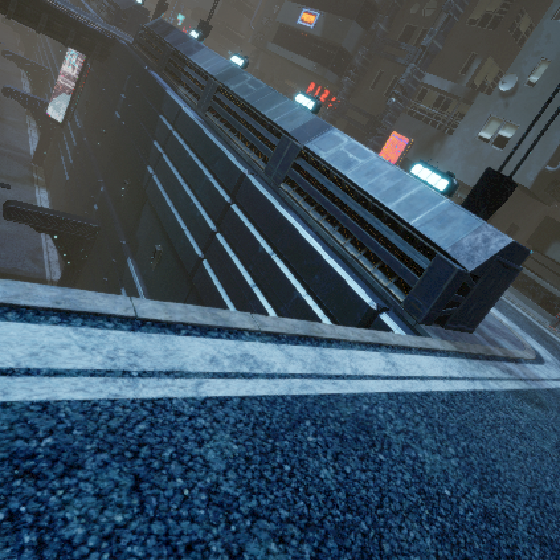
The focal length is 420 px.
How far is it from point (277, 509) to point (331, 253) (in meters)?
6.57

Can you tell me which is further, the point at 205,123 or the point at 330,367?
the point at 205,123

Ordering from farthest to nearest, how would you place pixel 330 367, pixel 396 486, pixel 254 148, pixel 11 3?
pixel 11 3 > pixel 254 148 > pixel 330 367 > pixel 396 486

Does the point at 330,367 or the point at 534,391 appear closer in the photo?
the point at 330,367

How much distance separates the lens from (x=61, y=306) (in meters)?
3.24

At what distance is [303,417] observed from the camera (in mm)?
3517

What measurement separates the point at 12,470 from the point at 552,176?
2168 cm

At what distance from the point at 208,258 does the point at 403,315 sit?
256 inches

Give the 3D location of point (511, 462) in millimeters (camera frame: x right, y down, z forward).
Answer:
(2599, 2038, 4580)

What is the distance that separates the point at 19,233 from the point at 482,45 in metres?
28.2

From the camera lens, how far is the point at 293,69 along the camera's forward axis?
33.0 m

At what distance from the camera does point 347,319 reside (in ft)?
25.7

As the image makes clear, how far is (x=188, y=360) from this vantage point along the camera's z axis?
343cm

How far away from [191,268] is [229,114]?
204 inches

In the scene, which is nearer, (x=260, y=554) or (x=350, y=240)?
(x=260, y=554)

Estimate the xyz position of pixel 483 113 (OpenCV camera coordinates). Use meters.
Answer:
(10.10, -8.24, 19.72)

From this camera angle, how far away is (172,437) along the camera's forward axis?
2746 mm

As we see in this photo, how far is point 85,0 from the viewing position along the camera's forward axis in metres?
36.9

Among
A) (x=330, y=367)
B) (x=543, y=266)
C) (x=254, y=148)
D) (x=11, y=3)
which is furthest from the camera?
(x=11, y=3)

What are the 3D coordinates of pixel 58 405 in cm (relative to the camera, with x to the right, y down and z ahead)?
(-124, 71, 257)

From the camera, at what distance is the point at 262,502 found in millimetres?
2648

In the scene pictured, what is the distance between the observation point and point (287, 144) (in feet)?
36.0

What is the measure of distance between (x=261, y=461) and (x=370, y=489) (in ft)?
2.97
